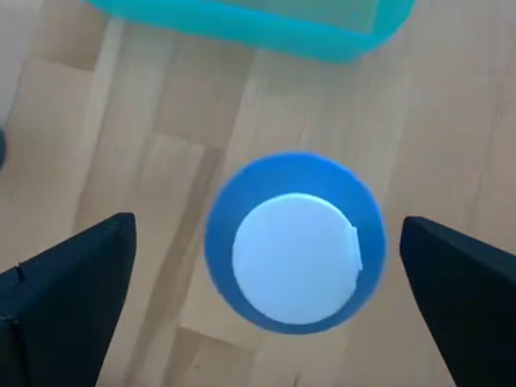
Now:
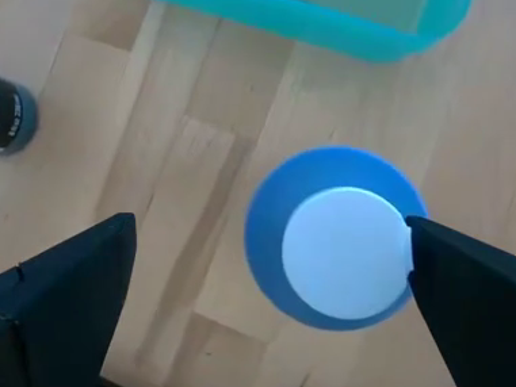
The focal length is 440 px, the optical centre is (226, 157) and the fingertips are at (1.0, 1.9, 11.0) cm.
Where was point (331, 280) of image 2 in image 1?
[282, 288]
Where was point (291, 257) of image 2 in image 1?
[244, 265]
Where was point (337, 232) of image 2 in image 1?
[285, 239]
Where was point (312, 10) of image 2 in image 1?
[264, 18]
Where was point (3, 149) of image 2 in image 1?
out of view
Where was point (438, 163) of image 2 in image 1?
[403, 155]
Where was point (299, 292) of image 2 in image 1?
[253, 302]
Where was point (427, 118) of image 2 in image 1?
[388, 113]
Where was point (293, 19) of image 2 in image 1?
[251, 29]
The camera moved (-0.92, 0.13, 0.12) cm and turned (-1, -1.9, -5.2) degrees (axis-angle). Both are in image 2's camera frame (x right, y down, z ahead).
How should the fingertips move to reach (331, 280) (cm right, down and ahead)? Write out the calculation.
In image 1: (282, 288)
Lens distortion: small
Corrected for the turn = (282, 288) rotated by (1, 1.9, 5.2) degrees = (285, 285)
Parallax in x = 285 - 331 = -46 px
Pixels from centre = 285 - 226 = 59 px
Depth = (focal length * move right - pixels from centre * move ahead) / parallax = (440 * (-0.92) - 59 * 0.12) / (-46) = (-404.8 - 7.08) / (-46) = -411.88 / (-46) = 9.0 cm
Right of the camera = (x - centre x) * depth / focal length = (331 - 226) * 9.0 / 440 = 2.1 cm
Down from the camera = (y - centre y) * depth / focal length = (280 - 157) * 9.0 / 440 = 2.5 cm
From the fingertips = (right, down, depth) - fingertips = (2.1, 2.5, 9.0) - (1.0, 1.9, 11.0) = (1.1, 0.6, -2.0) cm
Would closing now pinch that exact spot? yes
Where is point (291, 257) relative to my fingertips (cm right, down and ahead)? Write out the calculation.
In image 1: (244, 265)
Lens distortion: small
Corrected for the turn = (244, 265) rotated by (1, 1.9, 5.2) degrees = (249, 259)
Parallax in x = 249 - 291 = -42 px
Pixels from centre = 249 - 226 = 23 px
Depth = (focal length * move right - pixels from centre * move ahead) / parallax = (440 * (-0.92) - 23 * 0.12) / (-42) = (-404.8 - 2.76) / (-42) = -407.56 / (-42) = 9.7 cm
Right of the camera = (x - centre x) * depth / focal length = (291 - 226) * 9.7 / 440 = 1.4 cm
Down from the camera = (y - centre y) * depth / focal length = (257 - 157) * 9.7 / 440 = 2.2 cm
From the fingertips = (right, down, depth) - fingertips = (1.4, 2.2, 9.7) - (1.0, 1.9, 11.0) = (0.4, 0.3, -1.3) cm
Would closing now pinch that exact spot? yes
